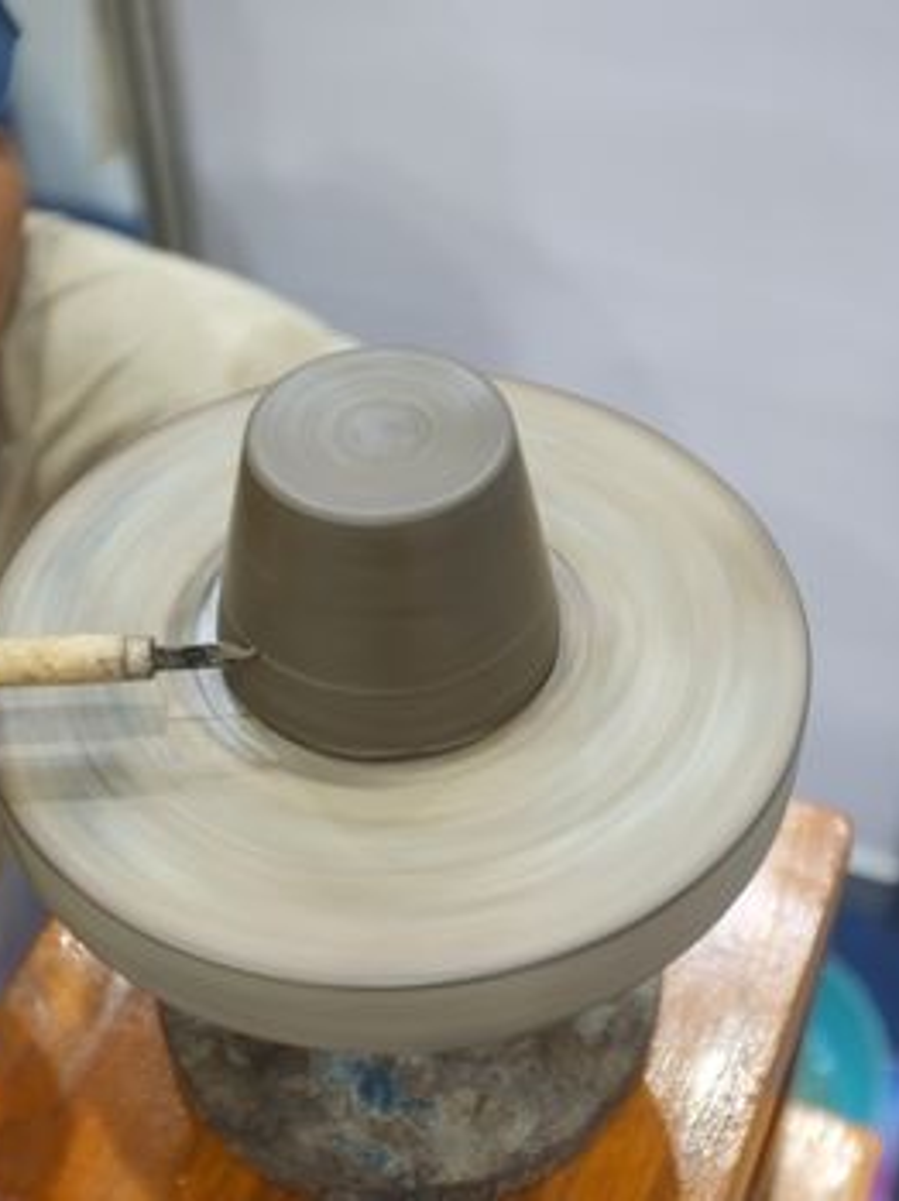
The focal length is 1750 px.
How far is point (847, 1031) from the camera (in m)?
1.411
